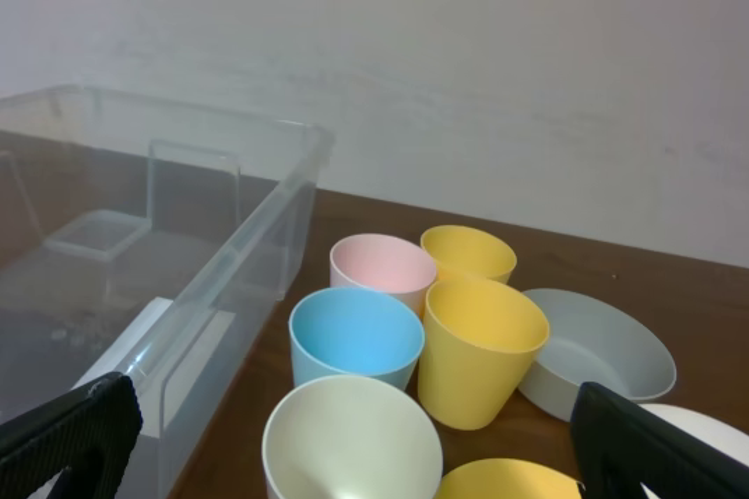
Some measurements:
How would you describe where the yellow bowl at (499, 481) is, relative to the fingers, on all three gripper axes? 7.7 centimetres to the right, 13.3 centimetres down, 9.0 centimetres forward.
Is the yellow cup at (484, 320) still farther away than 40 centimetres along the line the tool tip is pointing? Reply YES or NO. NO.
Is the light blue cup at (357, 329) within a radius of 8.1 centimetres around the gripper fingertips? Reply YES or NO. NO.
What's the lateral misalignment of the yellow cup at (484, 320) relative to the jaws? 9.5 centimetres to the right.
